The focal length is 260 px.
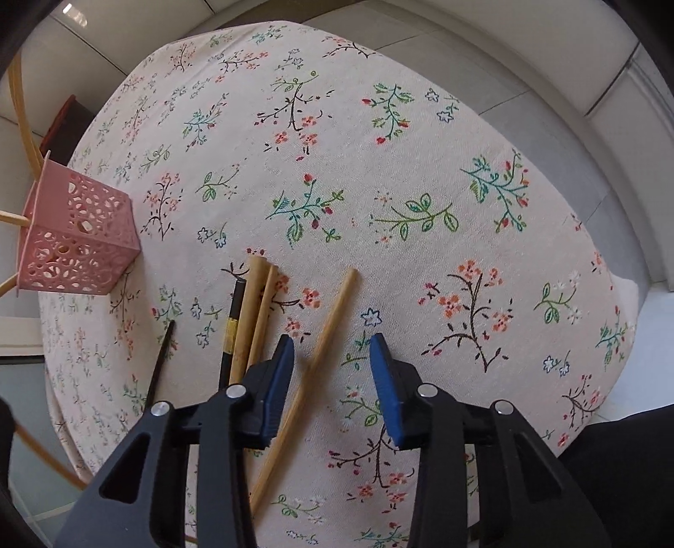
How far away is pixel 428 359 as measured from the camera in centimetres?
11.7

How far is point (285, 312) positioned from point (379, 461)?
98 millimetres

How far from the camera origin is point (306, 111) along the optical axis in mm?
145

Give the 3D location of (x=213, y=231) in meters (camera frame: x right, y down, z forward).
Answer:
(-0.074, -0.029, 0.148)

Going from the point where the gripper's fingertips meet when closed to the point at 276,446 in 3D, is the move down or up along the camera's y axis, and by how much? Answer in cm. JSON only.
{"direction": "down", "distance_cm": 6.0}

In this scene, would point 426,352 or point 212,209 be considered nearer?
point 426,352

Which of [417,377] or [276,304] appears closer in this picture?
[417,377]

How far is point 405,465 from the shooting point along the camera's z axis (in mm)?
112

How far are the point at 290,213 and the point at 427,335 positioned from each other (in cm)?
9.6

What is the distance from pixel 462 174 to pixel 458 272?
0.06m

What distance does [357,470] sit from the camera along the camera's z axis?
116mm

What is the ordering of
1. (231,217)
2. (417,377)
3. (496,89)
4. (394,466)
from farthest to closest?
(496,89)
(231,217)
(394,466)
(417,377)

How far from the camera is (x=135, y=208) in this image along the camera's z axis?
0.560 ft

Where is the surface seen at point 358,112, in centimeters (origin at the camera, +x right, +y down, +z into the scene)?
(1.6, -10.3, 13.8)

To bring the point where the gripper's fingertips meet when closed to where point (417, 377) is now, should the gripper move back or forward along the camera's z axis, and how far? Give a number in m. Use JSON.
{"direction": "back", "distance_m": 0.043}

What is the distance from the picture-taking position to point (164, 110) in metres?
0.18

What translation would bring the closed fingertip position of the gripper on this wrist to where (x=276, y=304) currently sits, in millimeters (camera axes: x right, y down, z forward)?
(-31, -23, 6)

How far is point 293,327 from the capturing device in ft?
0.43

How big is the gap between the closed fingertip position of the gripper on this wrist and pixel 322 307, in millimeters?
23

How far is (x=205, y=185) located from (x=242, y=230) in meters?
0.05

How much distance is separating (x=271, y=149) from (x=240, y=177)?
0.03 meters

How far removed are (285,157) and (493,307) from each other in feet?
0.47

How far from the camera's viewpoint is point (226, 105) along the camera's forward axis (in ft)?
0.53

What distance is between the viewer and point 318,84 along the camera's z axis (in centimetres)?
14.6

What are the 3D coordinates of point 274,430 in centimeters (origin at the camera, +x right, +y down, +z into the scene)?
(-1.9, 4.9, 7.3)

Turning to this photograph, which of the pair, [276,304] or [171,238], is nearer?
[276,304]

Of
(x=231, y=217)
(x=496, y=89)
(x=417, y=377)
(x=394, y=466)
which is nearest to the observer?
(x=417, y=377)
